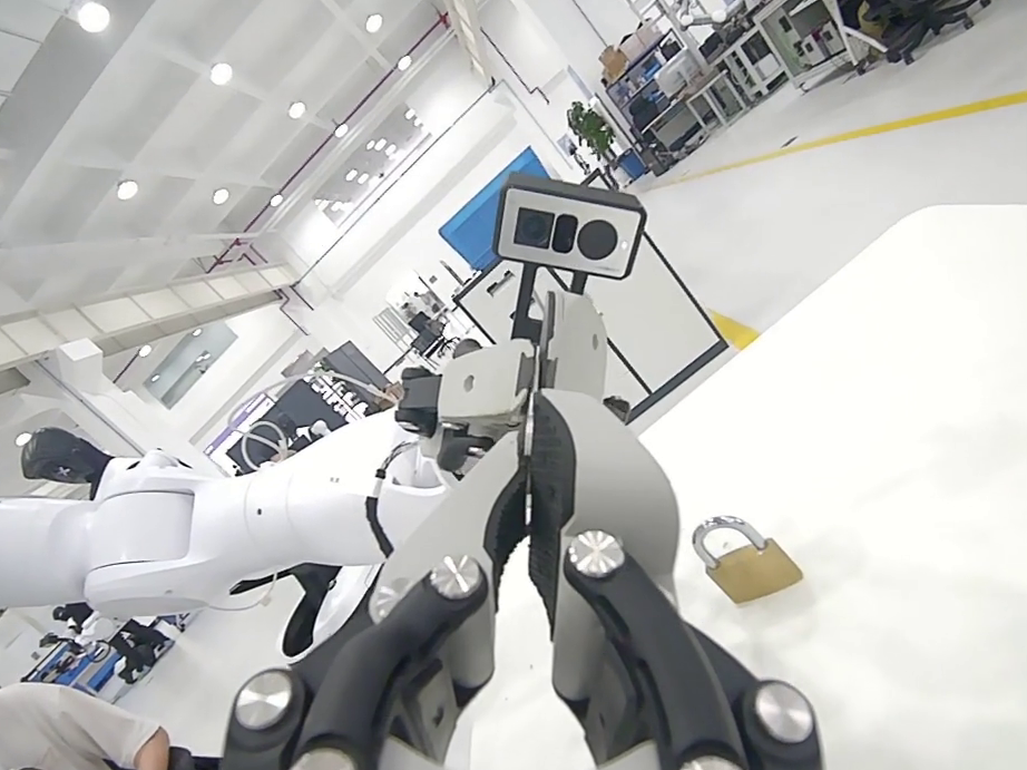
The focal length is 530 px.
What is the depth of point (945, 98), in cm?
245.1
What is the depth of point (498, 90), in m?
5.390
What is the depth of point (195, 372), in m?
5.754
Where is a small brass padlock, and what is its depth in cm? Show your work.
Position in the image: (744, 563)
Edge pixels: (715, 585), (766, 537)
Apparent size = sqrt((766 - 715)^2 + (585 - 537)^2) = 70 px
Actual size ≈ 4.3 cm
Depth = focal length * actual size / apparent size = 530 * 4.3 / 70 = 32.6 cm
